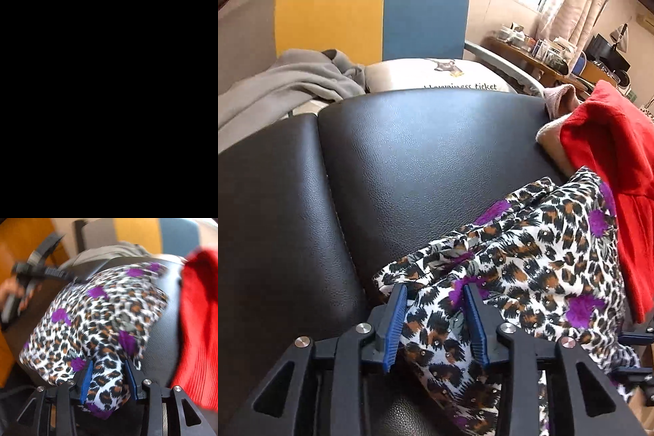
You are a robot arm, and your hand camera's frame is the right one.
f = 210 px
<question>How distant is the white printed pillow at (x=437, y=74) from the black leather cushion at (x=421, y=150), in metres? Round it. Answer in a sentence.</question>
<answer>The straight-line distance between the black leather cushion at (x=421, y=150) and the white printed pillow at (x=437, y=74) is 0.49 metres.</answer>
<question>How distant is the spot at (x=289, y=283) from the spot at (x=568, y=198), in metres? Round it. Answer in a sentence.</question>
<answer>The straight-line distance between the spot at (x=568, y=198) and the spot at (x=289, y=283) is 0.23 metres.</answer>
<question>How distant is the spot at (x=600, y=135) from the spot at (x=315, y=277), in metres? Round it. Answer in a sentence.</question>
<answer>The straight-line distance between the spot at (x=315, y=277) and the spot at (x=600, y=135) is 0.40 metres.</answer>
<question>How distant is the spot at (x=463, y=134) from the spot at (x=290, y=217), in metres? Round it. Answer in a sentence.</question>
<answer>The straight-line distance between the spot at (x=290, y=217) and the spot at (x=463, y=134) is 0.21 metres.</answer>
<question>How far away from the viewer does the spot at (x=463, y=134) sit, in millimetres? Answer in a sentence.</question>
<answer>From where the picture was taken, the spot at (x=463, y=134) is about 243 millimetres away.</answer>
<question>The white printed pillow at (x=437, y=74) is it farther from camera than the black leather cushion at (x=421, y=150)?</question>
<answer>Yes.</answer>
